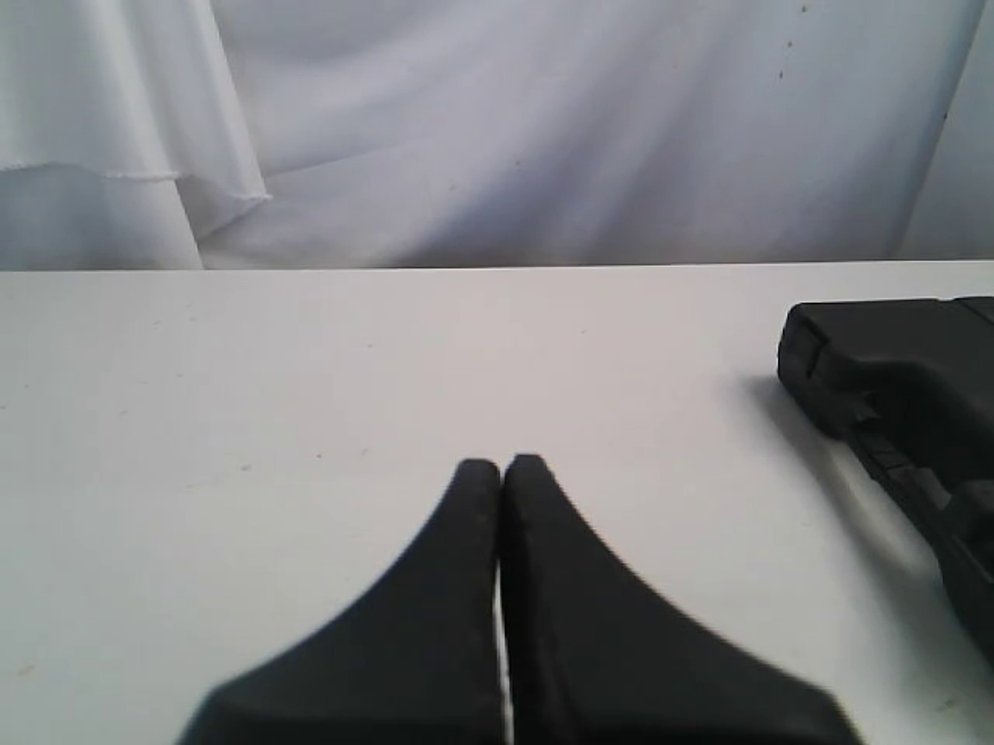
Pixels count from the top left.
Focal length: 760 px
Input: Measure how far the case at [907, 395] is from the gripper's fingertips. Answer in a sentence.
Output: The case at [907, 395] sits 37.3 cm from the gripper's fingertips.
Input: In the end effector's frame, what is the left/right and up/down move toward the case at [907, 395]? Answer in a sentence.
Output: The sideways and vertical offset from the gripper's axis to the case at [907, 395] is 22.3 cm to the right and 10.4 cm down.
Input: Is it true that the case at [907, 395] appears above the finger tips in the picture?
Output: Yes.
